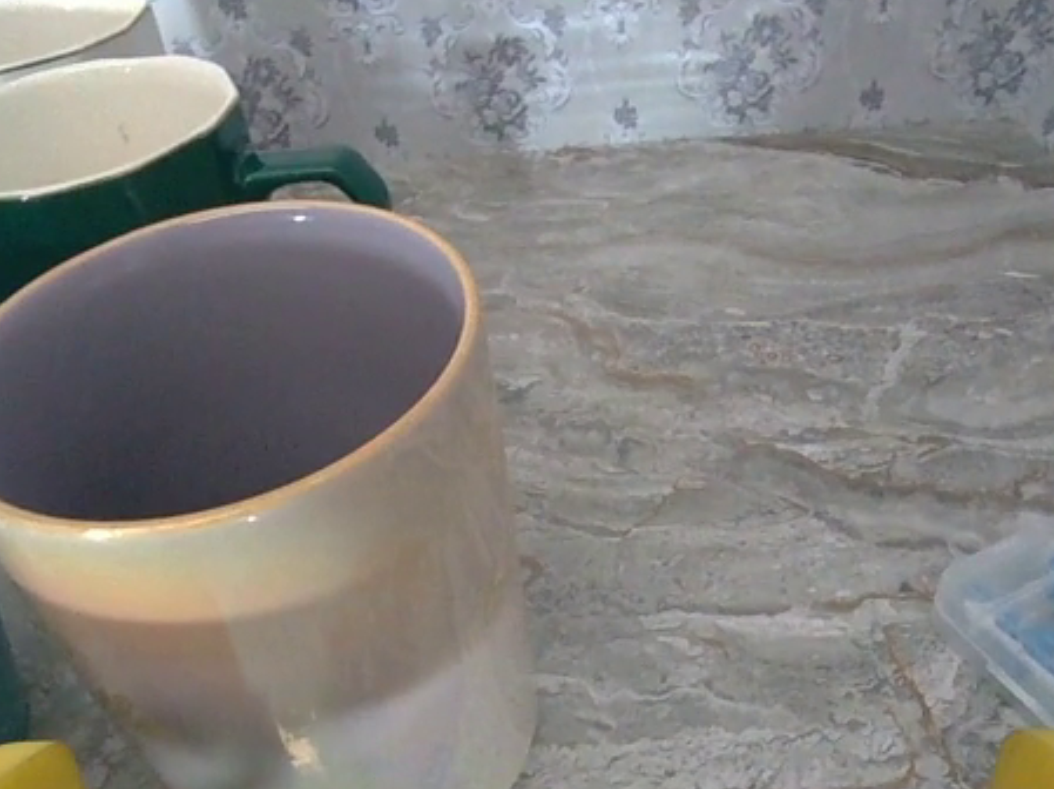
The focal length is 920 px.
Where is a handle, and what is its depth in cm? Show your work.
Position in the image: (341, 165)
Edge pixels: (240, 165), (381, 178)
Apparent size = sqrt((381 - 240)**2 + (178 - 165)**2) = 142 px
Physical size ~ 3.5 cm
Depth = focal length * physical size / apparent size = 920 * 3.5 / 142 = 22.7 cm
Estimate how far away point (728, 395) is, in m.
0.301
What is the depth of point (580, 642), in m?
0.235
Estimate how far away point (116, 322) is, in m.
0.173
